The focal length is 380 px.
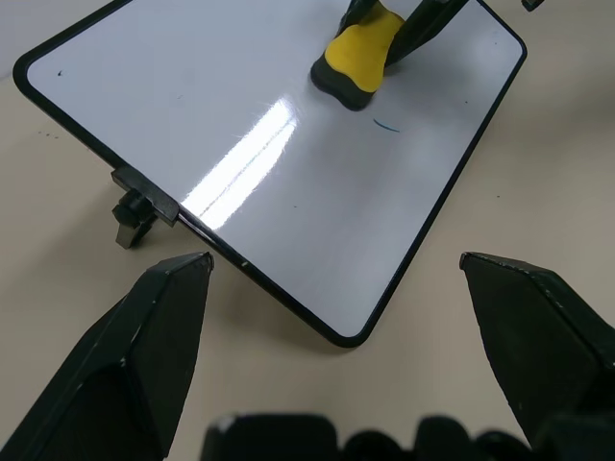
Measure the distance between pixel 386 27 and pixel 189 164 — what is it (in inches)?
5.21

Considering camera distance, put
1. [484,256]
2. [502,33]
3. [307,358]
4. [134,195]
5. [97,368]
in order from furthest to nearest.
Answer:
[502,33]
[307,358]
[134,195]
[484,256]
[97,368]

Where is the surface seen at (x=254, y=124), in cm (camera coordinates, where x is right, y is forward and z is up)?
(-2.5, 17.8, 5.1)

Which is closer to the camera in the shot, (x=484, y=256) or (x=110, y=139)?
(x=484, y=256)

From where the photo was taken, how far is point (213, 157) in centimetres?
16.6

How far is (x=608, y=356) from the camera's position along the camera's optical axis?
0.192 ft

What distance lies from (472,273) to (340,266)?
0.269ft

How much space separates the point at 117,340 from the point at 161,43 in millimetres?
153

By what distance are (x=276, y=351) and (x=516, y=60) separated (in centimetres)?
26.1

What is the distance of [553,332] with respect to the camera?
6.7cm

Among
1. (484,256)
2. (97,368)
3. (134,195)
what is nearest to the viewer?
(97,368)

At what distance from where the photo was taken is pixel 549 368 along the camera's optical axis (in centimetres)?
6.8

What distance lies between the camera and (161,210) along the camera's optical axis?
14.0 cm

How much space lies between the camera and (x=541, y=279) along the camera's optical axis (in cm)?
7.5

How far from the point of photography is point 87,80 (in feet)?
0.497

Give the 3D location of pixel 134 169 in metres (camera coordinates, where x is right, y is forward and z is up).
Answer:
(-0.066, 0.144, 0.024)

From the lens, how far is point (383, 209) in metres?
0.194

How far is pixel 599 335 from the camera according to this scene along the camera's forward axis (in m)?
0.062

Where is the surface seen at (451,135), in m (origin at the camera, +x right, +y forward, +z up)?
(0.086, 0.225, 0.058)

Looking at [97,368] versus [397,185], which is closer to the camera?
[97,368]

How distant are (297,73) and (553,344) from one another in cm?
17.0

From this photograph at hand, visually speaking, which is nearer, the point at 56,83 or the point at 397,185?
the point at 56,83

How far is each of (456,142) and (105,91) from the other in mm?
187
